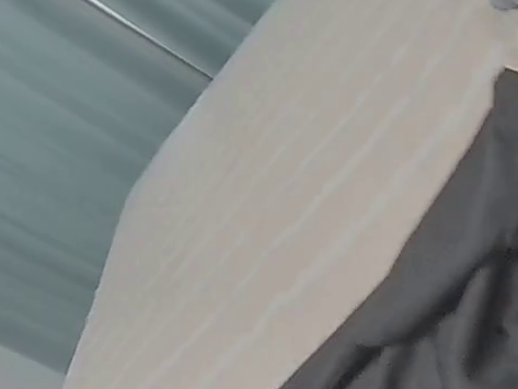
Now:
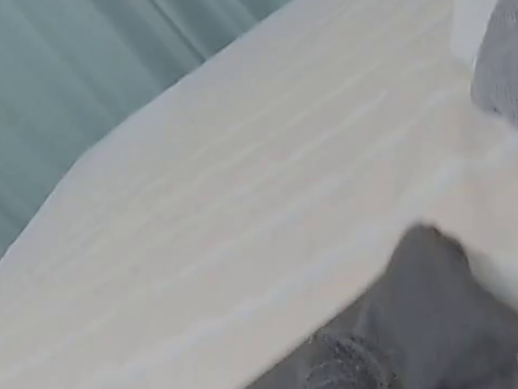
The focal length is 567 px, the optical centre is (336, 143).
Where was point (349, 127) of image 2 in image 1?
[401, 61]
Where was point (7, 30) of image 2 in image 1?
[20, 104]
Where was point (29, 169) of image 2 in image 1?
[76, 227]
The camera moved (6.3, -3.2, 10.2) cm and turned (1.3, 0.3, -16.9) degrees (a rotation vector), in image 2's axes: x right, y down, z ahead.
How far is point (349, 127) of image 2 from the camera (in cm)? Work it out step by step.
In image 1: (401, 61)
Lens distortion: small
With the camera's turn undone = (401, 61) rotated by (-1.3, -0.3, 16.9) degrees = (417, 96)
Shift in x = 417 - 349 = 68 px
Pixels from centre = 417 - 336 = 81 px
Depth = (focal length · move right - pixels from centre · move ahead) / shift = (567 · 6.3 - 81 · 10.2) / 68 = (3572.1 - 826.2) / 68 = 2745.9 / 68 = 40.4 cm
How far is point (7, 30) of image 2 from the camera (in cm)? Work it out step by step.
In image 1: (20, 104)
Lens distortion: too large to triangulate
Depth ≈ 158.5 cm
